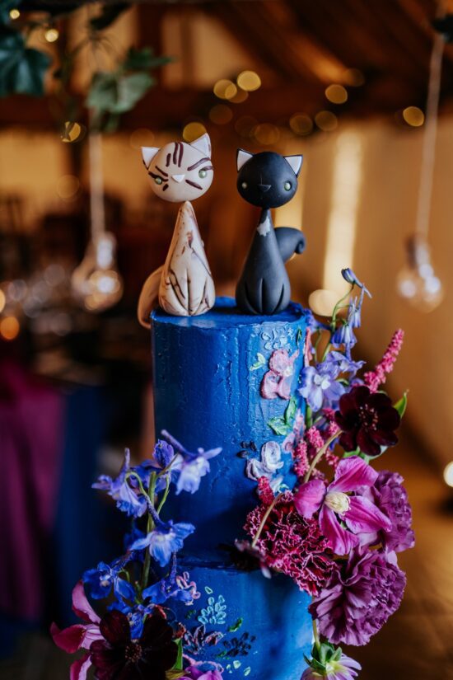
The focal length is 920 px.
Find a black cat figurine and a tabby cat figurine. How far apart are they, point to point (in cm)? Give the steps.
Black cat figurine: pixel (267, 240), depth ≈ 64.4 cm
Tabby cat figurine: pixel (187, 241), depth ≈ 64.2 cm
Gap in the image plane ≈ 5.6 cm
Depth gap = 64.4 - 64.2 = 0.2 cm
Straight-line distance = √(gap in the image plane² + depth gap²) = √(5.6² + 0.2²) = 5.6 cm
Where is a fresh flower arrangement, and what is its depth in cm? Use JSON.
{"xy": [334, 493], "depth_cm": 59.7}
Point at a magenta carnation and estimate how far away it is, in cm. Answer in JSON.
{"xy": [292, 545], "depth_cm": 60.3}
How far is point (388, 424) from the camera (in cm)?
59.5
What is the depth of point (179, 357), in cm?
63.2
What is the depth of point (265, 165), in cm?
61.3
